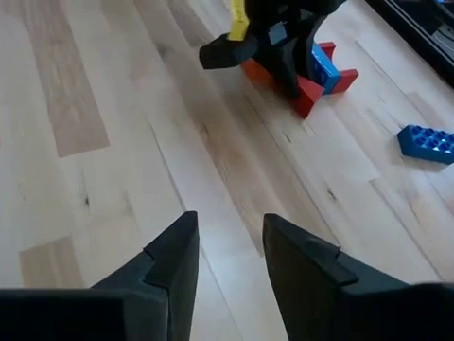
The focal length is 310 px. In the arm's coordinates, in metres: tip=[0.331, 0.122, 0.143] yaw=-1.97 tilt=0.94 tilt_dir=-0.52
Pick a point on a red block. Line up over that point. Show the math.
Red block: at (348, 74)
Spot straight below the gripper: (187, 299)
Gap right in the image ≈ 0.184 m
Gap up in the image ≈ 0.255 m
Image right, in the arm's axes = (cos(yaw), sin(yaw)) = (cos(-1.97), sin(-1.97)) = (-0.389, -0.921)
Image up, in the arm's axes = (-sin(yaw), cos(yaw)) = (0.921, -0.389)
Move = gap right · image right + gap up · image up = 0.184 · (-0.389, -0.921) + 0.255 · (0.921, -0.389) = (0.163, -0.269) m
Goal = tip + move = (0.331, 0.122) + (0.163, -0.269) = (0.494, -0.147) m
Distance to move = √(0.163² + (-0.269)²) = 0.315 m
Lined up before moving (within 0.02 m)? 0.315 ≥ 0.02, so no
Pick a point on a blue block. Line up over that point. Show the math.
Blue block: at (430, 145)
Spot straight below the gripper: (187, 299)
Gap right in the image ≈ 0.271 m
Gap up in the image ≈ 0.169 m
Image right, in the arm's axes = (cos(yaw), sin(yaw)) = (cos(-1.97), sin(-1.97)) = (-0.389, -0.921)
Image up, in the arm's axes = (-sin(yaw), cos(yaw)) = (0.921, -0.389)
Move = gap right · image right + gap up · image up = 0.271 · (-0.389, -0.921) + 0.169 · (0.921, -0.389) = (0.050, -0.315) m
Goal = tip + move = (0.331, 0.122) + (0.050, -0.315) = (0.381, -0.193) m
Distance to move = √(0.050² + (-0.315)²) = 0.319 m
Lined up before moving (within 0.02 m)? 0.319 ≥ 0.02, so no
